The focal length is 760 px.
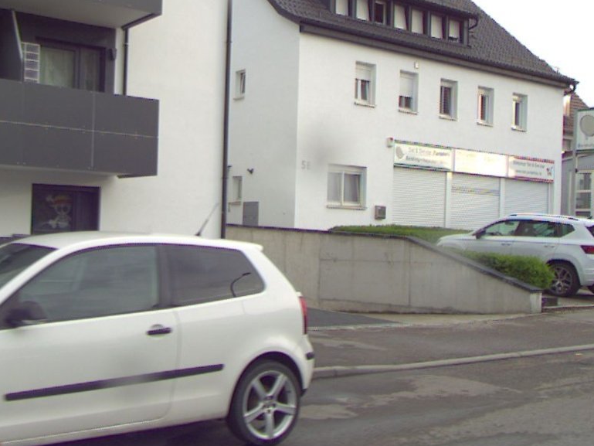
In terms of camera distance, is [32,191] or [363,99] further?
[363,99]

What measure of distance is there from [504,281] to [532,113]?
19.0 m

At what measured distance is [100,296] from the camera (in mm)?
4825

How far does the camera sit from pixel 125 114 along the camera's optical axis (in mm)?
13048

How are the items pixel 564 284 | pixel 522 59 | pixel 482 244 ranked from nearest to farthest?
pixel 564 284, pixel 482 244, pixel 522 59

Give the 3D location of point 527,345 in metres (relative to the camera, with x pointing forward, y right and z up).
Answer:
(10.61, 2.90, -1.52)

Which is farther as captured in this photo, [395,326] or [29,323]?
[395,326]

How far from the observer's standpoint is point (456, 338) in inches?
422

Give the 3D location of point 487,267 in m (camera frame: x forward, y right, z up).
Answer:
(15.13, 3.45, -0.80)

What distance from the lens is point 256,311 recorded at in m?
5.49

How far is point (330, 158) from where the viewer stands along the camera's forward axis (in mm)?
25184

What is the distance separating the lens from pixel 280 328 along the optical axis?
18.5 ft

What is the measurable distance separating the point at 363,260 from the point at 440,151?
40.2ft

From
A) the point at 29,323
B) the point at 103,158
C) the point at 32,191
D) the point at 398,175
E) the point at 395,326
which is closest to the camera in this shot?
the point at 29,323

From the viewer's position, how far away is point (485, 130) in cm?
3037

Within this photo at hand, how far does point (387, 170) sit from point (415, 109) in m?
2.51

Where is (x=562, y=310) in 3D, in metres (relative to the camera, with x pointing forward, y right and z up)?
(14.27, 4.48, -1.45)

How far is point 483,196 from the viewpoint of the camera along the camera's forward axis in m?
30.6

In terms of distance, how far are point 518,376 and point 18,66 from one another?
858cm

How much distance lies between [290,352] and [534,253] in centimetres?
1048

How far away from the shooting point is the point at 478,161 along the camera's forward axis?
99.0 feet

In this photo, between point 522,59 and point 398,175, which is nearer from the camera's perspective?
point 398,175

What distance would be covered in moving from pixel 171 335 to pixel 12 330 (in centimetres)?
108
